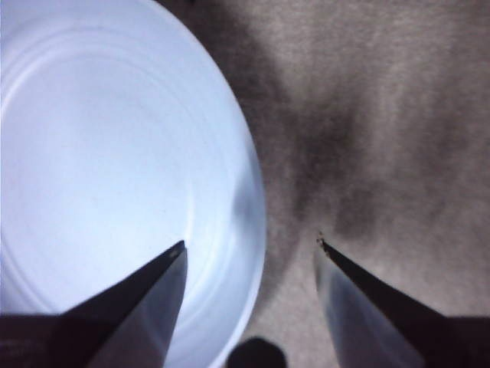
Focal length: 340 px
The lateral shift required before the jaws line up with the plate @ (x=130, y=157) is 6.1 centimetres left.
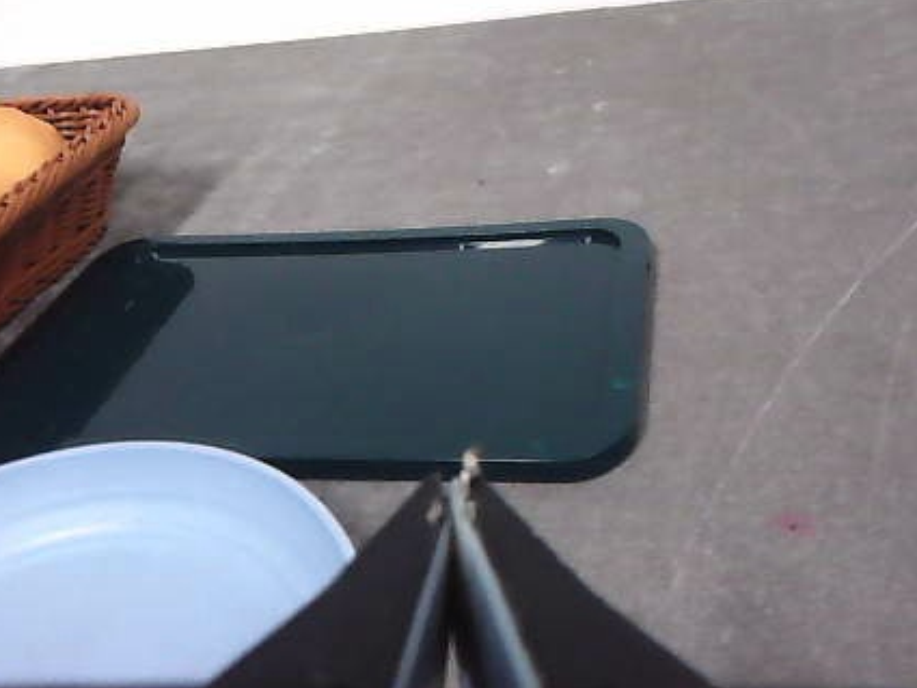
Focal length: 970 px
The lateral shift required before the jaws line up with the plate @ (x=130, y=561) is 10.4 centimetres left.
